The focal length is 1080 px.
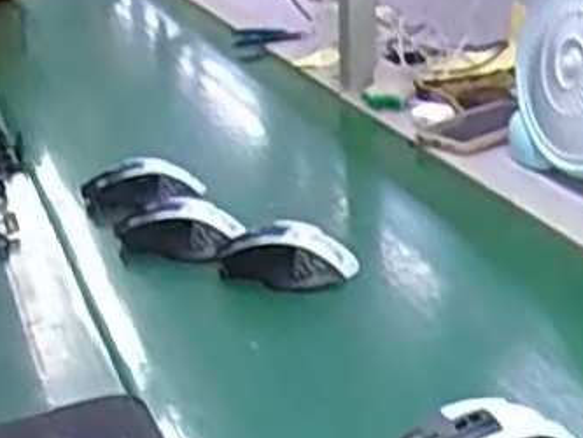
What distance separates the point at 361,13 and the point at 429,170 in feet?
0.978

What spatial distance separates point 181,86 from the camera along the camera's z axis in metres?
2.522

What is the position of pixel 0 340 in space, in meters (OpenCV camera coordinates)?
(-0.222, 0.092, 0.850)

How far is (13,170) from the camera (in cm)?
116.6

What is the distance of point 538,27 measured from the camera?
3.580 feet

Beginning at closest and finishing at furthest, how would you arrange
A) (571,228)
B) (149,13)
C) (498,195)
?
(571,228) < (498,195) < (149,13)

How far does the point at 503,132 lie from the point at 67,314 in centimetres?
56.2

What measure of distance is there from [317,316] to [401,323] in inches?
3.04

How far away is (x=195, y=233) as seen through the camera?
0.966m

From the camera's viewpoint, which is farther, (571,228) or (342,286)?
(571,228)

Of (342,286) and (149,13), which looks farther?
(149,13)

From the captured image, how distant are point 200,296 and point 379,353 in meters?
0.163

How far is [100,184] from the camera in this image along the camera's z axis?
1100 mm

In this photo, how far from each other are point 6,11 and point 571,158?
145.0 centimetres

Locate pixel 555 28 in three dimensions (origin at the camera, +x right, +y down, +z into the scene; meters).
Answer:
(0.263, -0.189, 1.057)

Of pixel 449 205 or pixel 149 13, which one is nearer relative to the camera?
pixel 449 205

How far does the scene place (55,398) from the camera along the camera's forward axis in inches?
29.02

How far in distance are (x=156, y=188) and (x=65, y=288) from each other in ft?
0.784

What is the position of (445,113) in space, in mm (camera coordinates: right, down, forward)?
(189, -130, 1316)

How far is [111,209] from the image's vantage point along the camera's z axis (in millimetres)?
1034

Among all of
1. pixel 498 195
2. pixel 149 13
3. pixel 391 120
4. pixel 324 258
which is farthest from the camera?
pixel 149 13

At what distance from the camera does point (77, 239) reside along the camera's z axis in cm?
100.6

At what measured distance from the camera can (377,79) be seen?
141.3 cm
